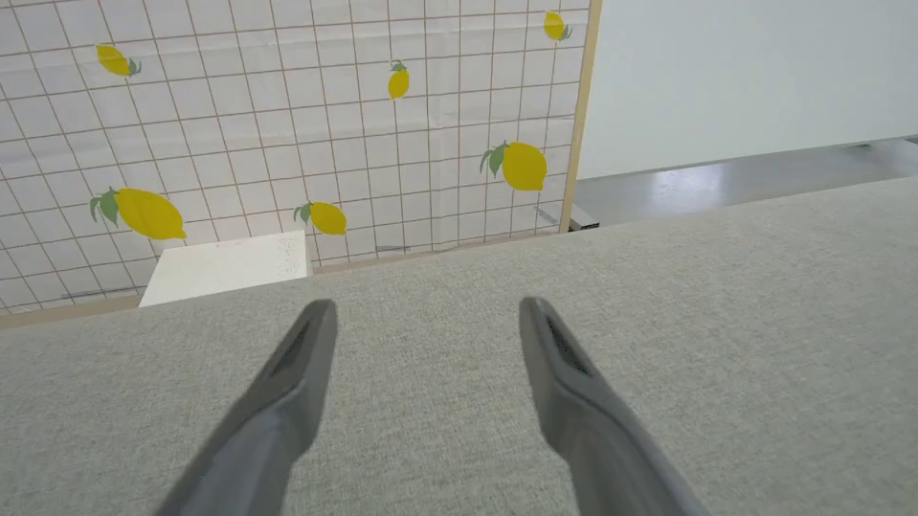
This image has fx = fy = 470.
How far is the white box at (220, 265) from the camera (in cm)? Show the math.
True size ≈ 22.9 cm
Opposite edges: (150, 278), (307, 250)
Size in pixels = √((307 - 150)² + (278 - 250)²) = 159 px
Depth = focal length × true size / size in pixels = 470 × 22.9 / 159 = 67.7 cm
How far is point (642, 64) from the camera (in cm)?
94.2
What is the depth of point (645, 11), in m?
0.882
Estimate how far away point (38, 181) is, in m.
0.649
